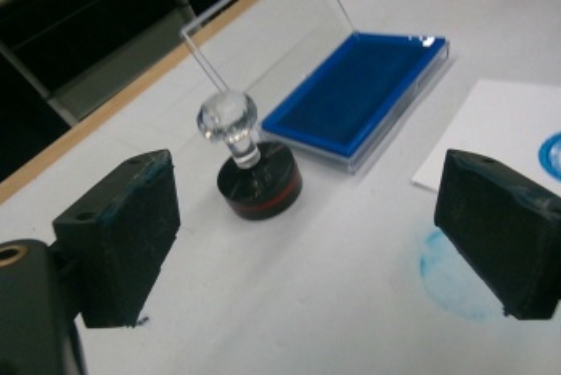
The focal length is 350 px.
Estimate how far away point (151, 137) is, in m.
0.335
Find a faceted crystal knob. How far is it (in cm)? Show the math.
Pixel: (225, 118)
Endpoints: (202, 131), (253, 128)
Size in the image = sqrt((253 - 202)**2 + (131 - 128)**2) = 51 px
True size ~ 2.8 cm
Distance = focal length * true size / size in the image = 350 * 2.8 / 51 = 19.2 cm
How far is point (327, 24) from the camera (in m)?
0.375
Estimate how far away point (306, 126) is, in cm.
24.8
